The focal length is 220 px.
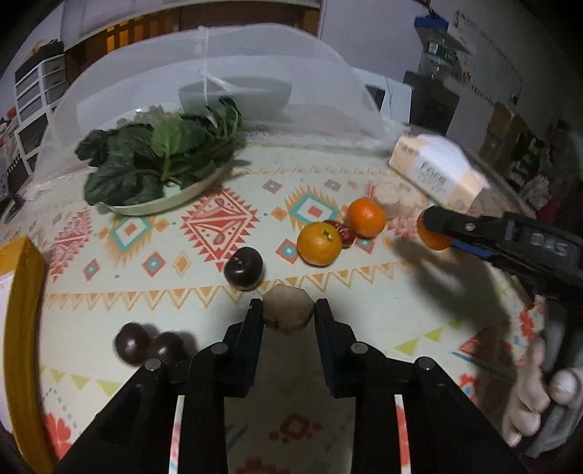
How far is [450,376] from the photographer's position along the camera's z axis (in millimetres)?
120

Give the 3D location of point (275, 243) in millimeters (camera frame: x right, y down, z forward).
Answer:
(-12, -3, 187)

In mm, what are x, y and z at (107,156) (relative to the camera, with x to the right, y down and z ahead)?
(-198, -98, 168)

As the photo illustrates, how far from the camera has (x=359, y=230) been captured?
189 mm

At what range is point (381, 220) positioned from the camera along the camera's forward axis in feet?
0.608

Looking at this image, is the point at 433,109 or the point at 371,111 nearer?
the point at 371,111

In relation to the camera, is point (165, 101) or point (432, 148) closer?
point (432, 148)

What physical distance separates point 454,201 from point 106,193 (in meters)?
0.395

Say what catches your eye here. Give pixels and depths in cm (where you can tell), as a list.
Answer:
- patterned tablecloth (382, 310): 15.7 cm
- plate (145, 209): 18.0 cm
- small red fruit (342, 233)
- white mesh cover (254, 66)
- dark round fruit (243, 268): 14.2 cm

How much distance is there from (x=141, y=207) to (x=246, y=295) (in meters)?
0.132

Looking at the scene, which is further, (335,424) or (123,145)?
(123,145)

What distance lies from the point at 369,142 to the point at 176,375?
1.174 ft

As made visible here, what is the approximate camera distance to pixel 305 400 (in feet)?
0.367

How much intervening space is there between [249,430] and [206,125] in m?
0.267

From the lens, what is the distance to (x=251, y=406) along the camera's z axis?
0.106m

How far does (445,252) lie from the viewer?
206 mm

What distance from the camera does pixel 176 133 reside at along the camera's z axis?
17.8cm

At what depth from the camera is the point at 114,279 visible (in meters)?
0.143
